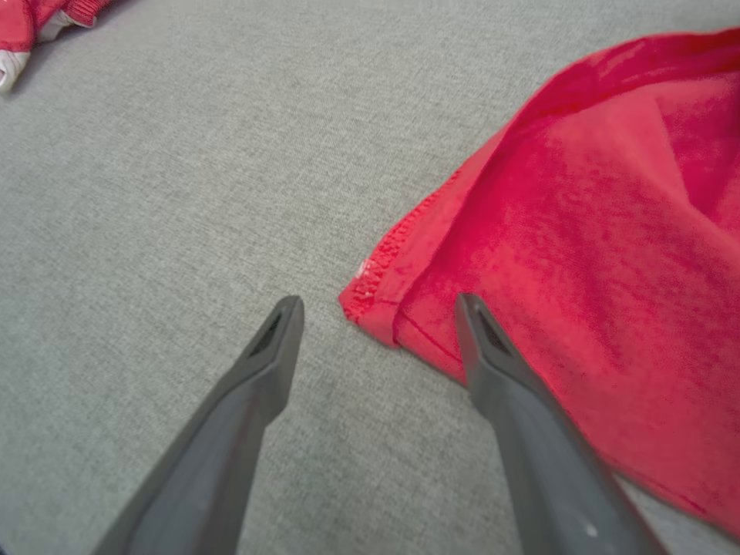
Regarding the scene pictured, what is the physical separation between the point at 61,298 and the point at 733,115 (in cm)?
25.1

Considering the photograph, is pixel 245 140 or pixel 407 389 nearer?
pixel 407 389

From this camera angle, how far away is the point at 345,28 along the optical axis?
0.211m

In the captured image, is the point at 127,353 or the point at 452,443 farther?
the point at 127,353

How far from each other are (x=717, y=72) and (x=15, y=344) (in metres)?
0.280

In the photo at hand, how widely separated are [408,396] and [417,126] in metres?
0.109

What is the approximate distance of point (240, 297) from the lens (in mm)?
134

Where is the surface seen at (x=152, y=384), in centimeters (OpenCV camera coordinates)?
(-7.4, 3.6, 12.8)

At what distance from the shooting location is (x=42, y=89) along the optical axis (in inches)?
9.39

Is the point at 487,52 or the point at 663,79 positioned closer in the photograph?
the point at 663,79

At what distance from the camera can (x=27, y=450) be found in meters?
0.130

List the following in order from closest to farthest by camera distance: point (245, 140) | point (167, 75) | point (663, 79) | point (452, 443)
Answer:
point (452, 443)
point (663, 79)
point (245, 140)
point (167, 75)

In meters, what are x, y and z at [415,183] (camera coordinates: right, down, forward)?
(0.017, -0.036, 0.144)

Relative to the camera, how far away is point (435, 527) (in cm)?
9.5

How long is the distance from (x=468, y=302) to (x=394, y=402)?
0.036 meters

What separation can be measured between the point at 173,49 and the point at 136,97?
4.7cm

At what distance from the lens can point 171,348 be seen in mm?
132

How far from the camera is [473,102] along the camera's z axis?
0.530 feet

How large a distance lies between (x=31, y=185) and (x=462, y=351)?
0.757ft

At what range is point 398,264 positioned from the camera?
0.113 m

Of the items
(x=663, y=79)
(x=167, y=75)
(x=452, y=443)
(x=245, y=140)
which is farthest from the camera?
(x=167, y=75)

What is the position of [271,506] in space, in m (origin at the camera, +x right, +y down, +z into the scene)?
(-0.027, 0.063, 0.104)

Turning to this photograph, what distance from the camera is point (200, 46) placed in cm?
22.7
